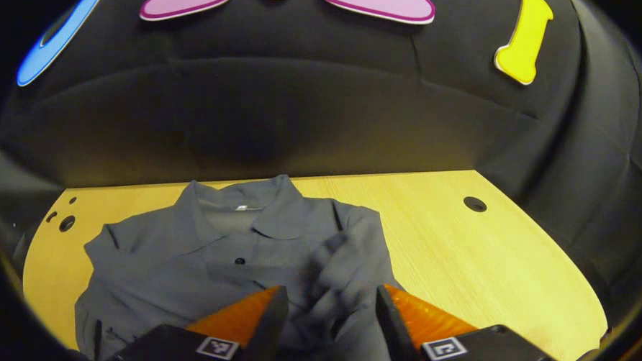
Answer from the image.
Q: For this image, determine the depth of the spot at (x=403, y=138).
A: ~36.9 cm.
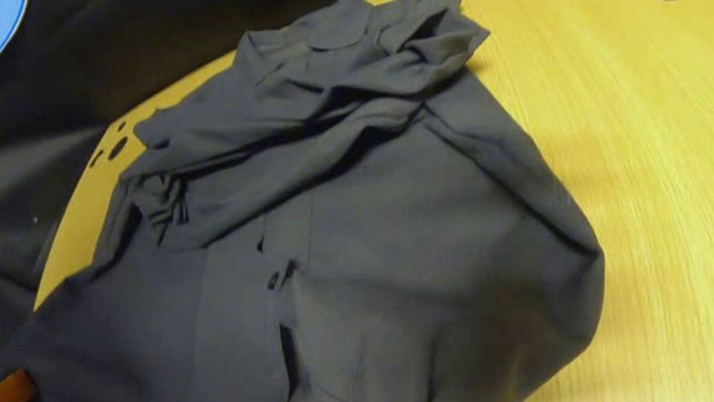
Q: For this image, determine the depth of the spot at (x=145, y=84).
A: ~61.9 cm.
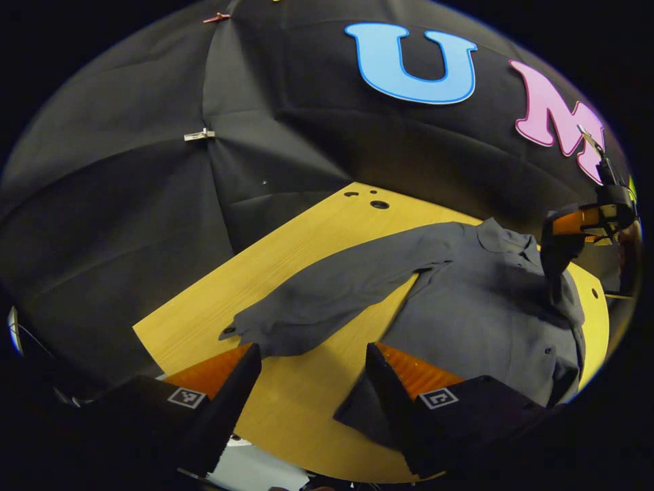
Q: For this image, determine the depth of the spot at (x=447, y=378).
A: ~8.2 cm.
